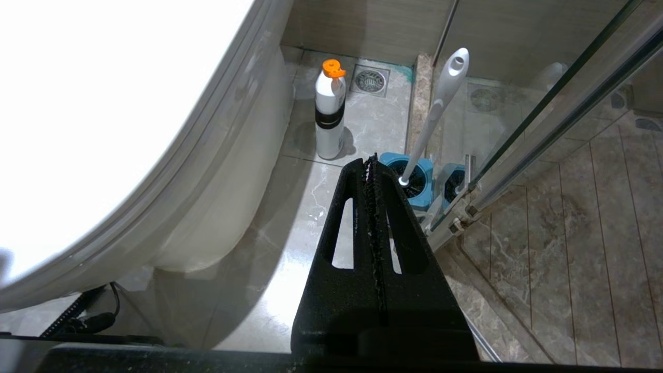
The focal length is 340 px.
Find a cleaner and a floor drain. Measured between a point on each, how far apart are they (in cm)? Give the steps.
Cleaner: at (330, 114), depth ≈ 63.5 cm
Floor drain: at (370, 81), depth ≈ 88.4 cm
Offset in the image plane ≈ 17.8 cm
Depth offset = 88.4 − 63.5 = 24.9 cm
Distance = √(offset in the image plane² + depth offset²) = √(17.8² + 24.9²) = 30.6 cm
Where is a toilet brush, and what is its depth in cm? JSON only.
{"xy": [438, 111], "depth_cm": 42.1}
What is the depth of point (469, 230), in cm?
69.5
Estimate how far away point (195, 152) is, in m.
0.355
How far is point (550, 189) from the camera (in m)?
0.743
